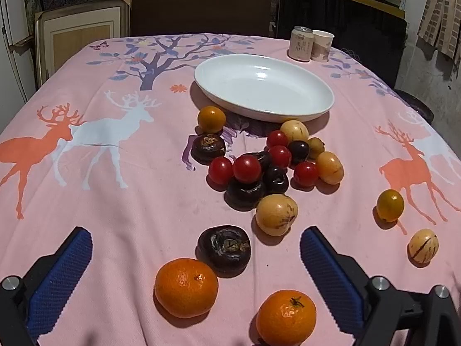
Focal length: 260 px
I'd like the distance from the camera to the white oval plate seen at <264, 87>. I need it in centimeters.
Answer: 47.2 centimeters
Need the farther of the dark persimmon seen at <224, 249> and the drink can seen at <301, 43> from the camera.
Answer: the drink can
The dark persimmon seen at <224, 249> less wide than 7 centimeters? (yes/no)
Answer: yes
the depth at the paper cup seen at <322, 45> (centimeters)?
Answer: 60.7 centimeters
